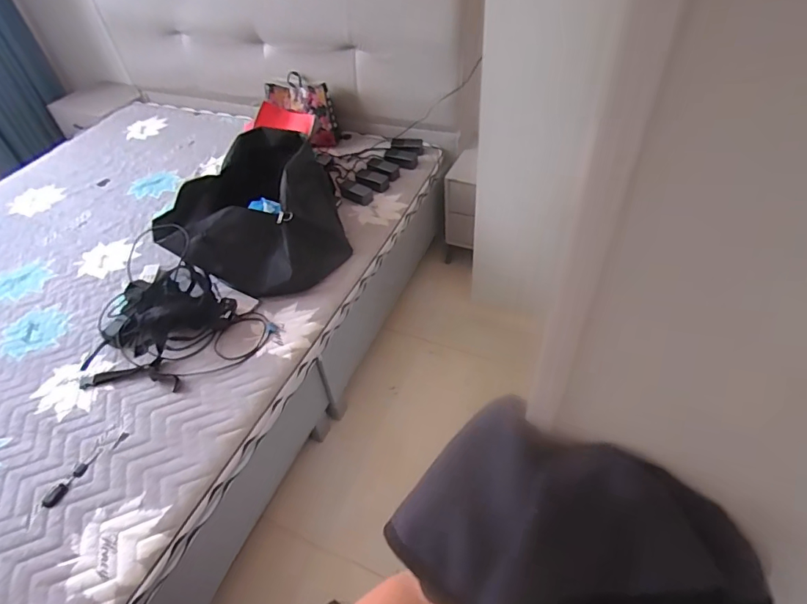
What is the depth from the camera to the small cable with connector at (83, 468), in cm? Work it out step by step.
Opposite edges: (43, 507), (123, 431)
Real span across the line of sight ≈ 25.7 cm
Span in pixels = √((123 − 43)² + (507 − 431)²) = 110 px
Focal length ≈ 480 px
Depth = focal length × real span ÷ span in pixels = 480 × 25.7 ÷ 110 = 112.1 cm
